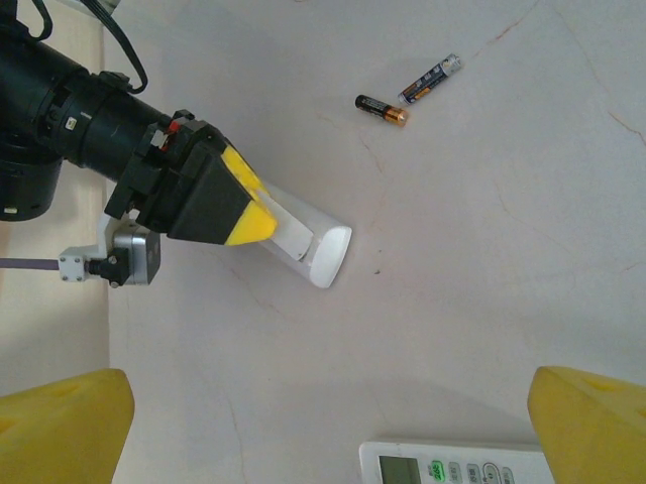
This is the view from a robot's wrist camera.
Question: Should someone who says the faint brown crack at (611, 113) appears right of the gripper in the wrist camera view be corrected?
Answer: no

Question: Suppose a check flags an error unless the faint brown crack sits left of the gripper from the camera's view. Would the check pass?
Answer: no

